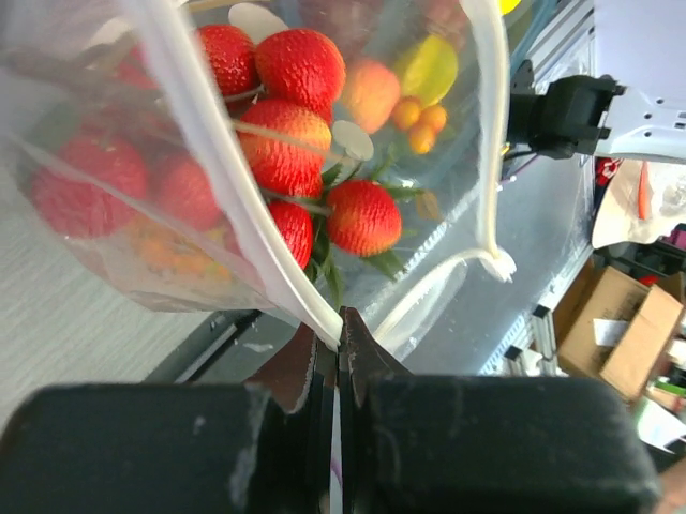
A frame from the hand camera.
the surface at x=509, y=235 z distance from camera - 28.1 inches
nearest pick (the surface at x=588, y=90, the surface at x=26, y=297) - the surface at x=26, y=297
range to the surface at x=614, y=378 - 46.3 inches
